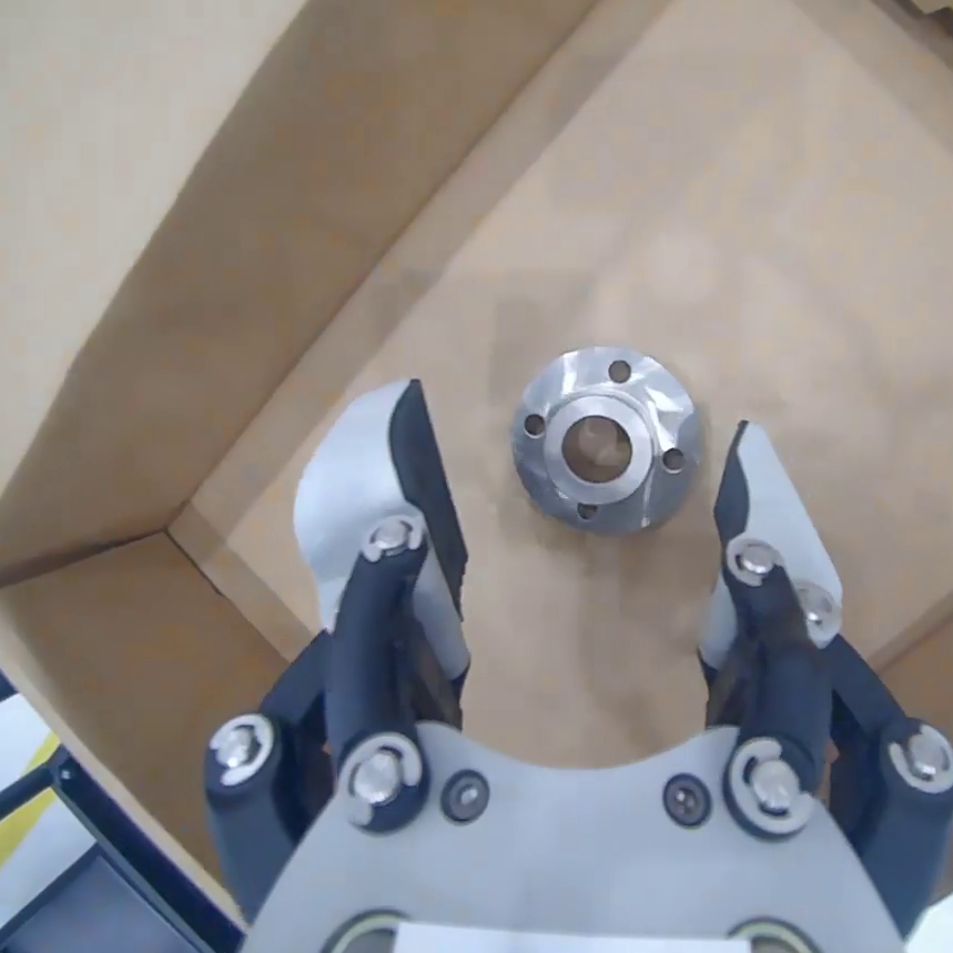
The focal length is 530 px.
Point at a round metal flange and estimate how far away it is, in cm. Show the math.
Pixel: (608, 452)
Edges: (522, 397), (691, 482)
Size in pixels = sqrt((691 - 522)^2 + (482 - 397)^2) = 189 px
True size ≈ 5.4 cm
Distance = focal length * true size / size in pixels = 530 * 5.4 / 189 = 15.1 cm
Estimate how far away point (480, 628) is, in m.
0.172
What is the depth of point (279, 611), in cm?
17.8
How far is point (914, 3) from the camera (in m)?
0.128
